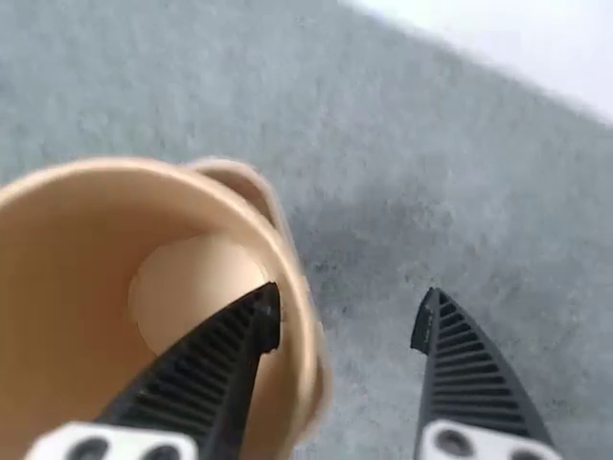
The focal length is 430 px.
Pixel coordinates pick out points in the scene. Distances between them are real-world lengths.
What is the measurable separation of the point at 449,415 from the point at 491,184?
23.2 cm

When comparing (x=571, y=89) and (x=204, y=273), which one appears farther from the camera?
(x=571, y=89)

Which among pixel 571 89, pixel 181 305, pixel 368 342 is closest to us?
pixel 181 305

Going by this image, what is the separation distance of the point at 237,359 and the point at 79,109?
0.833 feet

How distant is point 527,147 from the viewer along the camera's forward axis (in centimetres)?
29.4

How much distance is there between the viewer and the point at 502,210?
28.2 cm

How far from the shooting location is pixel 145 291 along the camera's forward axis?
19.3cm

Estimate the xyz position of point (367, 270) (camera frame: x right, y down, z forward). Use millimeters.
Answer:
(41, 29, 270)

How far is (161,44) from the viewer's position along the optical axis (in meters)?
0.302

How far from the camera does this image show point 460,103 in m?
0.300

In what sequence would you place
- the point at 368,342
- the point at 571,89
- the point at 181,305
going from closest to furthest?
the point at 181,305 < the point at 368,342 < the point at 571,89

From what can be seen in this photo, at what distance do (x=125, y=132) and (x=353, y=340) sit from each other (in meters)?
0.197

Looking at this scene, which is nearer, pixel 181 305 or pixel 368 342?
pixel 181 305

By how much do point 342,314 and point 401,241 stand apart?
6.0cm

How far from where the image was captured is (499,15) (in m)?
0.308

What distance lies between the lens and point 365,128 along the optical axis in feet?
0.959

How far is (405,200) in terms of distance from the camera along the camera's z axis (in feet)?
0.924

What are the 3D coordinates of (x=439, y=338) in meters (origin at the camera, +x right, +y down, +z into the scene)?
(0.034, 0.028, 0.108)

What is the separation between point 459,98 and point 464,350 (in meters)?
0.240

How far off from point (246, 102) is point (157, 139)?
2.51 inches

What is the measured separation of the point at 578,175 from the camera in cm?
29.0

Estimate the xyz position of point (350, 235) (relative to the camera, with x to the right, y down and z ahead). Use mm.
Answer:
(31, 7, 275)

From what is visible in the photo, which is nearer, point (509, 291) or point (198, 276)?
point (198, 276)
